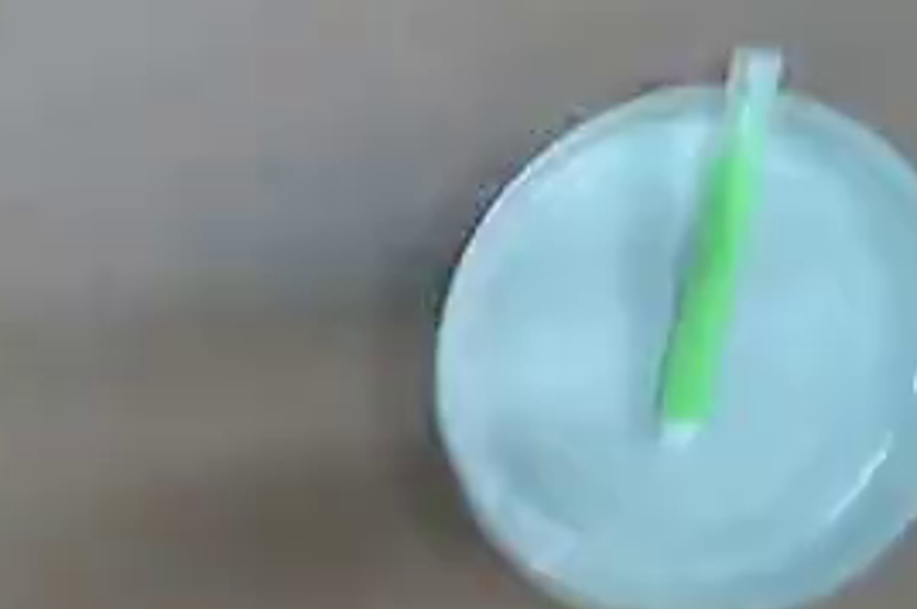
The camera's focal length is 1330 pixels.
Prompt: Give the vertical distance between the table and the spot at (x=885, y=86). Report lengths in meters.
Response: It's 0.000 m up.

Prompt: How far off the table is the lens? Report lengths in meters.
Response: It's 0.461 m up.

